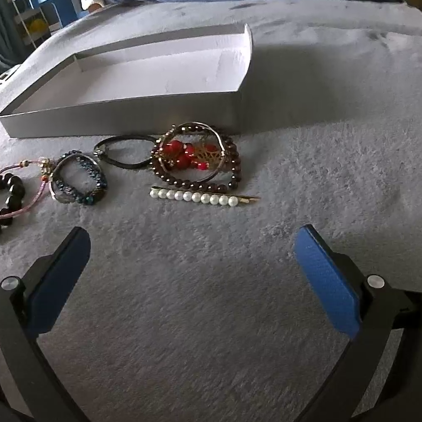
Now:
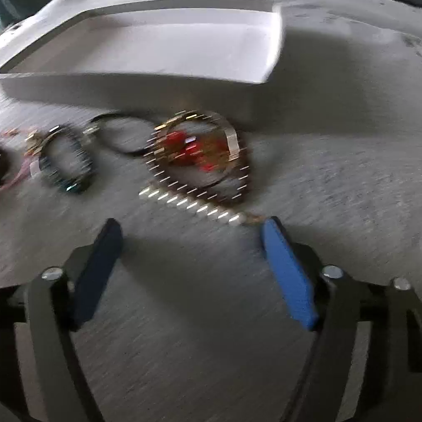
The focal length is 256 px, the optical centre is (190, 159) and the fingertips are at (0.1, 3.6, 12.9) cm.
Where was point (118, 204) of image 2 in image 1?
[131, 206]
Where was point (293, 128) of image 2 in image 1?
[272, 126]
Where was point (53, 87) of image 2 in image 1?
[56, 122]
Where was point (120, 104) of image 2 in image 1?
[120, 129]
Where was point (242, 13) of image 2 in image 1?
[217, 39]
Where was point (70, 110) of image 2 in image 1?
[75, 140]
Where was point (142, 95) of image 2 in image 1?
[139, 117]
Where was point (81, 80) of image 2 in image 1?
[82, 111]
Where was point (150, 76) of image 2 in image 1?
[142, 99]
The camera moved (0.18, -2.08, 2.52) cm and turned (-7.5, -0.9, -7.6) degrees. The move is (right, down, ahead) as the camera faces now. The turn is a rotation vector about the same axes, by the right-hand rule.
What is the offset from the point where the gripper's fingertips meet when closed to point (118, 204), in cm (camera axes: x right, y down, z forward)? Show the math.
Match in image 1: (131, 206)
Lens distortion: small
With the camera's turn undone = (131, 206) rotated by (7.5, 0.9, 7.6) degrees = (133, 164)
Parallax in y = 164 - 204 = -40 px
Pixels from centre = 164 - 159 = 5 px
Depth = (focal length × move down - pixels from centre × move ahead) / parallax = (256 × (-2.08) - 5 × 2.52) / (-40) = (-532.48 - 12.6) / (-40) = -545.08 / (-40) = 13.6 cm
Right of the camera ≈ -4.0 cm
Down from the camera ≈ 2.5 cm
Offset = (right, down, depth) - fingertips = (-4.0, 2.5, 13.6) - (0.1, 3.6, 12.9) = (-4.1, -1.1, 0.7) cm
Would closing now pinch that exact spot? maybe
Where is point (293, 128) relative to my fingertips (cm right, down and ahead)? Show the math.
Match in image 1: (272, 126)
Lens distortion: small
With the camera's turn undone = (272, 126) rotated by (7.5, 0.9, 7.6) degrees = (284, 103)
Parallax in y = 103 - 128 = -25 px
Pixels from centre = 103 - 159 = -56 px
Depth = (focal length × move down - pixels from centre × move ahead) / parallax = (256 × (-2.08) - (-56) × 2.52) / (-25) = (-532.48 - (-141.12)) / (-25) = -391.36 / (-25) = 15.7 cm
Right of the camera ≈ 6.7 cm
Down from the camera ≈ -2.0 cm
Offset = (right, down, depth) - fingertips = (6.7, -2.0, 15.7) - (0.1, 3.6, 12.9) = (6.6, -5.6, 2.8) cm
Would closing now pinch that exact spot? no
